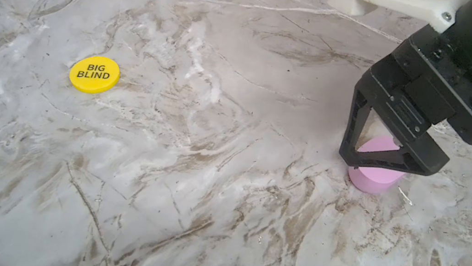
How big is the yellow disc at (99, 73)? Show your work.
Real span ≈ 5.0 cm
Endpoints: (71, 81), (119, 69)
Span in the image = √((119 − 71)² + (81 − 69)²) = 49 px
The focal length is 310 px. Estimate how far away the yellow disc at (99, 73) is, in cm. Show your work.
Distance from the camera = focal length × real span / span in the image = 310 × 5.0 / 49 = 31.6 cm
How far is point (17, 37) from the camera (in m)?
0.362
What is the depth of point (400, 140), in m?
0.186
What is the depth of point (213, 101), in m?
0.333
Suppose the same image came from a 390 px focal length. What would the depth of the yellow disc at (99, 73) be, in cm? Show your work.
Distance from the camera = focal length × real span / span in the image = 390 × 5.0 / 49 = 39.8 cm
